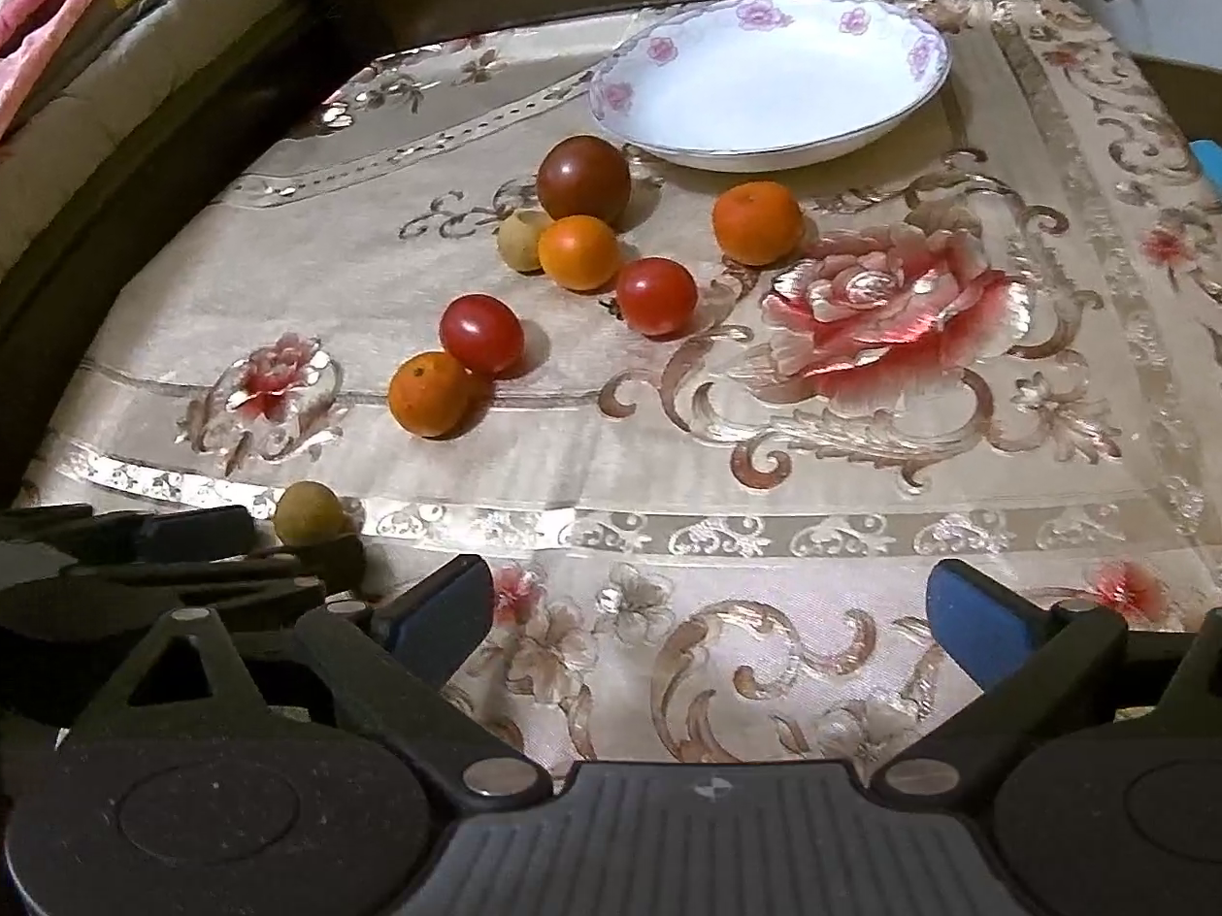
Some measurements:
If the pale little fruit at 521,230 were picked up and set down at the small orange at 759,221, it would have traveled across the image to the right.
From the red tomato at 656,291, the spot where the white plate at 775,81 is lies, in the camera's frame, 2.0 in to the right, 5.2 in up and 4.3 in forward.
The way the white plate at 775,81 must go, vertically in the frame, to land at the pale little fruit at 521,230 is down.
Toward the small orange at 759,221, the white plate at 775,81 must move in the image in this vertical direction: down.
